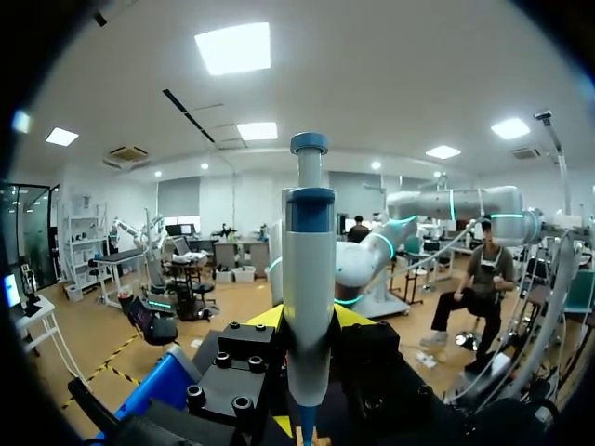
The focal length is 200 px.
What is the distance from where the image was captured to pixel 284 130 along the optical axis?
9.482 ft

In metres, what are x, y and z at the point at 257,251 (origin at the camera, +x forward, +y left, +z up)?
(3.872, 1.006, -0.373)

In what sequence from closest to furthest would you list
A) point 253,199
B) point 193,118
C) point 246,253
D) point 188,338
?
point 188,338 < point 193,118 < point 246,253 < point 253,199

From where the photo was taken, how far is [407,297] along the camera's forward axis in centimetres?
262.2

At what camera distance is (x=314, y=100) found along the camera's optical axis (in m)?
2.02

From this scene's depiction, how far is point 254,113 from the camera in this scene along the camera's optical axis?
225.2 centimetres

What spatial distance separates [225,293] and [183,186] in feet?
12.60

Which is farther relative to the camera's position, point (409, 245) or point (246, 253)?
point (246, 253)

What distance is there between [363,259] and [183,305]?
2730mm

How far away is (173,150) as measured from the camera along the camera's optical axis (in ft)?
9.60

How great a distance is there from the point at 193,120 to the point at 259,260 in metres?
2.86

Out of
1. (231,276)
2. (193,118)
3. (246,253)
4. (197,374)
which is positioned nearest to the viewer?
(197,374)

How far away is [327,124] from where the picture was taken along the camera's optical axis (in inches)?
107.62

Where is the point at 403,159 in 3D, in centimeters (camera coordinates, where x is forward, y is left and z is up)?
(399.2, -222.7, 171.1)

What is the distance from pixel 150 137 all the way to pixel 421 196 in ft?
11.85

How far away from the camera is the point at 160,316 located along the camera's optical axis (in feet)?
6.14

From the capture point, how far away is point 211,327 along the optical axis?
6.259 ft

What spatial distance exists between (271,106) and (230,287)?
2992mm

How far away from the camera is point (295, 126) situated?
9.122 ft

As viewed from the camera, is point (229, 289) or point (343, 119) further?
point (229, 289)

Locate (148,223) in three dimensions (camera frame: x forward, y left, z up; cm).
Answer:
(220.6, 233.1, 13.8)

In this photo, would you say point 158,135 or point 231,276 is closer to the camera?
point 158,135

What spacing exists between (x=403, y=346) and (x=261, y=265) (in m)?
3.05
